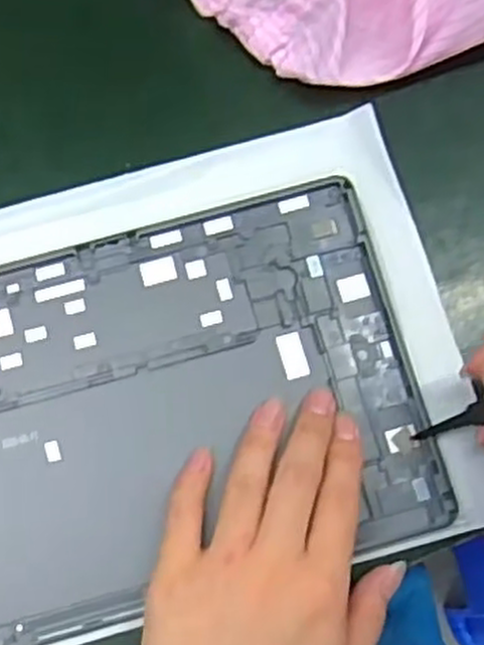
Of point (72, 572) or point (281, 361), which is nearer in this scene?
point (72, 572)

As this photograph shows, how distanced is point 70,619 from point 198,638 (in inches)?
2.58

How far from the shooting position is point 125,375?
353 mm

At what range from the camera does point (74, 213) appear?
0.366 m

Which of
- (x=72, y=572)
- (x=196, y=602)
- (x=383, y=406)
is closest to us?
(x=196, y=602)

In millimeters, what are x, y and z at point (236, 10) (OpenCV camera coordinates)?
(-4, -146, 395)

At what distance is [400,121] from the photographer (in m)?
0.399

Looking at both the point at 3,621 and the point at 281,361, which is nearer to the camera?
the point at 3,621

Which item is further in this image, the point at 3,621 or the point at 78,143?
the point at 78,143

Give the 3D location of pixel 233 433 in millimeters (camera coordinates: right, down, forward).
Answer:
(-4, 50, 351)

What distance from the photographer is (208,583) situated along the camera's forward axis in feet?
0.984

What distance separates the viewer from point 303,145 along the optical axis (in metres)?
0.383

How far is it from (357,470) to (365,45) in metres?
0.203

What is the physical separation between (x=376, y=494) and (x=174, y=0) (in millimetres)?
260

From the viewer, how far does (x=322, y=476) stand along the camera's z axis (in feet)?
1.077

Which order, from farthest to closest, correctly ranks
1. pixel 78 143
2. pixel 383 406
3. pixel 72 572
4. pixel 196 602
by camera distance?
1. pixel 78 143
2. pixel 383 406
3. pixel 72 572
4. pixel 196 602

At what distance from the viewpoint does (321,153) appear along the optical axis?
383 millimetres

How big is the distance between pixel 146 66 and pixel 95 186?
76mm

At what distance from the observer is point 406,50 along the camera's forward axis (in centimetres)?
39.3

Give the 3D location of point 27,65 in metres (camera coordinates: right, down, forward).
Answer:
(-0.106, -0.125, 0.397)

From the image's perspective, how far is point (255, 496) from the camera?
0.320 metres

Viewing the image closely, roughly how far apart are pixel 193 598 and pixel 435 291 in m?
0.183

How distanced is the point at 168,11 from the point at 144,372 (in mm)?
184
